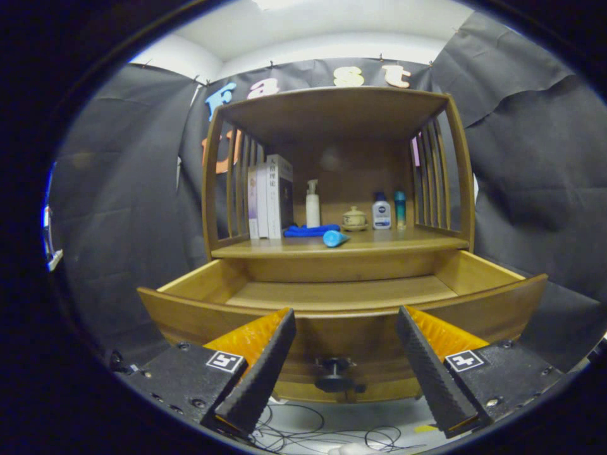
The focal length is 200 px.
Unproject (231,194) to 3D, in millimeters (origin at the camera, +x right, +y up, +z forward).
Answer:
(-194, 98, 506)

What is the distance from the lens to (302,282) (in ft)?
1.595

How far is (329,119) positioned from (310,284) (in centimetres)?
49.4

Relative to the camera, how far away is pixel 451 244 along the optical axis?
30.0 centimetres

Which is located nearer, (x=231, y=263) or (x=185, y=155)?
(x=231, y=263)

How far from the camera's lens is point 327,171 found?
675 millimetres

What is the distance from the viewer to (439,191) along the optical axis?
16.47 inches

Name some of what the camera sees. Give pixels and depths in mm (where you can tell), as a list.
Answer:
- small lidded ceramic jar [354,218]: 599 mm
- wooden cabinet [462,183]: 301 mm
- white pump bottle [313,205]: 659 mm
- dark round knob [335,380]
- slim teal bottle [400,208]: 613 mm
- knob thin black cables [318,433]

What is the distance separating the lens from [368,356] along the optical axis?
0.464ft

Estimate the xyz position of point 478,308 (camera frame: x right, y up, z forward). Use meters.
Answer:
(0.151, -0.086, 0.116)

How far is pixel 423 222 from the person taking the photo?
0.534m

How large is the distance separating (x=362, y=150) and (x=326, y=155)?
0.418 ft

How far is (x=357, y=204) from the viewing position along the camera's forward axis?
0.663 m

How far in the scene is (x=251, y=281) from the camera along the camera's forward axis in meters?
0.514

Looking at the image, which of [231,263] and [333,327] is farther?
[231,263]

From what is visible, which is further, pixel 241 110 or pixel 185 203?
pixel 185 203

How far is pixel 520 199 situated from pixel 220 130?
3.413 feet

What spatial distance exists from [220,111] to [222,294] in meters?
0.475
